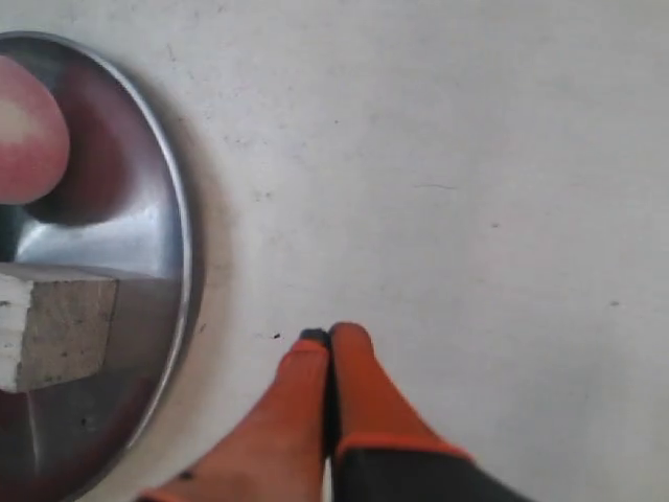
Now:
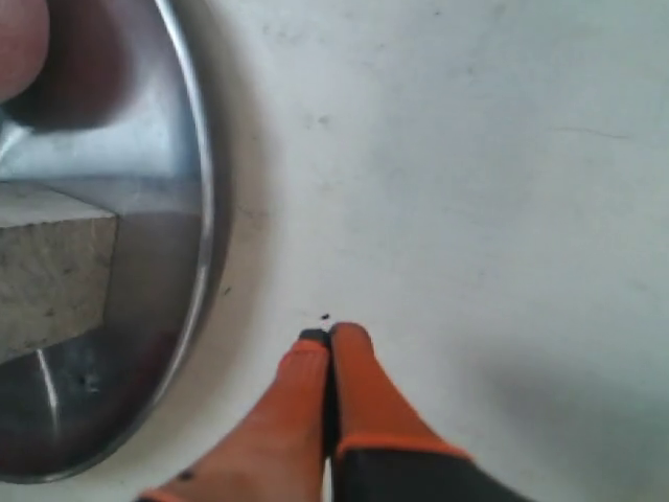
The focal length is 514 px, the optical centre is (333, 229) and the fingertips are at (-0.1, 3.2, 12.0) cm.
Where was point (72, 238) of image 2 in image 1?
[84, 296]
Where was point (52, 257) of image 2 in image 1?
[69, 309]
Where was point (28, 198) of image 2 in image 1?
[49, 270]
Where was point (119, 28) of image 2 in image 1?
[121, 149]
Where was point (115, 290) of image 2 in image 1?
[112, 341]
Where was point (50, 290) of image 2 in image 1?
[66, 335]
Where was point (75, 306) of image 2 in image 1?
[83, 351]
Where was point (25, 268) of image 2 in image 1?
[50, 315]
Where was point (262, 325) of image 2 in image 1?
[231, 352]
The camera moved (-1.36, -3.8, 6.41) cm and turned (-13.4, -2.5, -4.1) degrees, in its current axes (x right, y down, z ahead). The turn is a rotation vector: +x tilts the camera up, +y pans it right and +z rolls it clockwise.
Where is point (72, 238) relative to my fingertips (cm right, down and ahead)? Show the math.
Match in image 1: (84, 296)
Lens distortion: small
With the camera's turn undone = (84, 296) rotated by (13.4, 2.5, 4.1) degrees = (111, 158)
Disparity in y = 158 − 238 = -80 px
Pixels from centre = 158 − 229 = -71 px
Depth = (focal length × move down − pixels from centre × move ahead) ÷ disparity = (514 × (-3.8) − (-71) × 6.41) ÷ (-80) = (-1953.2 − (-455.11)) ÷ (-80) = -1498.09 ÷ (-80) = 18.7 cm
Right of the camera = (x − centre x) × depth ÷ focal length = (72 − 333) × 18.7 ÷ 514 = -9.5 cm
Down from the camera = (y − centre y) × depth ÷ focal length = (238 − 229) × 18.7 ÷ 514 = 0.3 cm
From the fingertips = (right, down, depth) − fingertips = (-9.5, 0.3, 18.7) − (-0.1, 3.2, 12.0) = (-9.4, -2.9, 6.7) cm
Between the fingers? no
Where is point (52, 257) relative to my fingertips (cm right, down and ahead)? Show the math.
Match in image 1: (69, 309)
Lens distortion: small
With the camera's turn undone = (69, 309) rotated by (13.4, 2.5, 4.1) degrees = (97, 170)
Disparity in y = 170 − 257 = -87 px
Pixels from centre = 170 − 229 = -59 px
Depth = (focal length × move down − pixels from centre × move ahead) ÷ disparity = (514 × (-3.8) − (-59) × 6.41) ÷ (-87) = (-1953.2 − (-378.19)) ÷ (-87) = -1575.01 ÷ (-87) = 18.1 cm
Right of the camera = (x − centre x) × depth ÷ focal length = (52 − 333) × 18.1 ÷ 514 = -9.9 cm
Down from the camera = (y − centre y) × depth ÷ focal length = (257 − 229) × 18.1 ÷ 514 = 1.0 cm
From the fingertips = (right, down, depth) − fingertips = (-9.9, 1.0, 18.1) − (-0.1, 3.2, 12.0) = (-9.8, -2.2, 6.1) cm
Between the fingers? no
